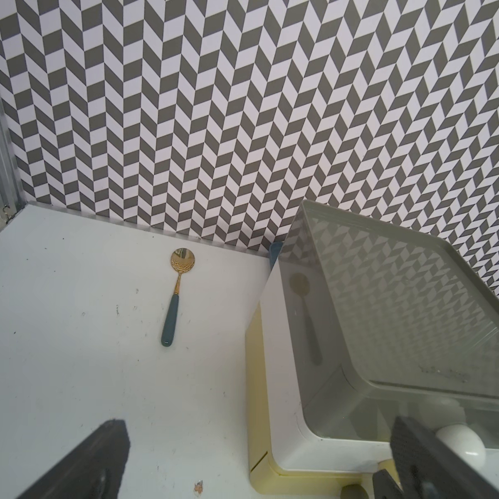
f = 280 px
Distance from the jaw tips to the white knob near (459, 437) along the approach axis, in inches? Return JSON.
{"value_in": 2.3}
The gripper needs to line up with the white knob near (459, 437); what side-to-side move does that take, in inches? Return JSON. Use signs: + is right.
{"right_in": 5.7}
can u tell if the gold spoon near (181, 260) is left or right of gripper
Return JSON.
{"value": "left"}
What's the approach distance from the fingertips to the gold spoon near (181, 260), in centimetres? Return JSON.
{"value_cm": 37.6}
